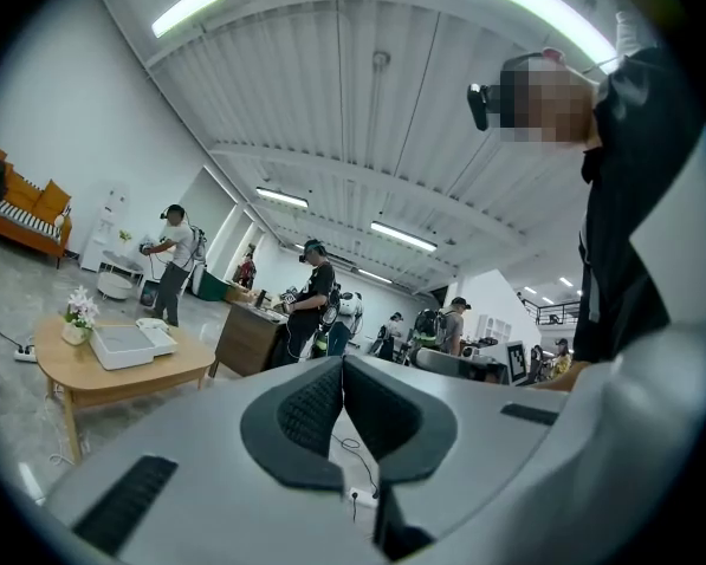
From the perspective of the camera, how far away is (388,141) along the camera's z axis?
1.642 meters

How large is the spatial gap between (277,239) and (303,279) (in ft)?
4.924

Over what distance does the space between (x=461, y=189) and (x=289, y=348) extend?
261.5 cm

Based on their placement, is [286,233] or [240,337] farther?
[286,233]

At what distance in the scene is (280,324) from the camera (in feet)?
4.569

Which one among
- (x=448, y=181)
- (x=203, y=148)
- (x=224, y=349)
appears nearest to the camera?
(x=224, y=349)

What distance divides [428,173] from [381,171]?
62.3cm

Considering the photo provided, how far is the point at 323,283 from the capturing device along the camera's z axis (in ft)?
4.822

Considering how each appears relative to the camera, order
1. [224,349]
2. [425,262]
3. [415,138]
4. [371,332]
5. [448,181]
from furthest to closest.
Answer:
[371,332] → [425,262] → [448,181] → [415,138] → [224,349]

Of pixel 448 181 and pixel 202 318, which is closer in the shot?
pixel 448 181

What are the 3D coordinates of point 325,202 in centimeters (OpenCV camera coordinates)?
(-54.4, -162.4, 338.7)

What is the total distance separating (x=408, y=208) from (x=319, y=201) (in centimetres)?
180.5

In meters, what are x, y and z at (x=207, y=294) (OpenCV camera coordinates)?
(-3.334, 0.329, 3.392)

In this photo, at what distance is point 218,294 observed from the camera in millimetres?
3743

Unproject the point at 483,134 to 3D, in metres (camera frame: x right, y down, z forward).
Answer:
(1.244, -1.360, 1.147)

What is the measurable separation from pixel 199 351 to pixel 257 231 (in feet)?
15.219

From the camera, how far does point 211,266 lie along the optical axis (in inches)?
149.99

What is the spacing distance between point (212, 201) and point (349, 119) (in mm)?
3644

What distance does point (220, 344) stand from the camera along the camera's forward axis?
1.313 meters

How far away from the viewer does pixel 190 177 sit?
2317 mm

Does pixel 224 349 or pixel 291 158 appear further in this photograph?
pixel 291 158

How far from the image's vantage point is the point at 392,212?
9.667ft

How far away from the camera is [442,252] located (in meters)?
3.582
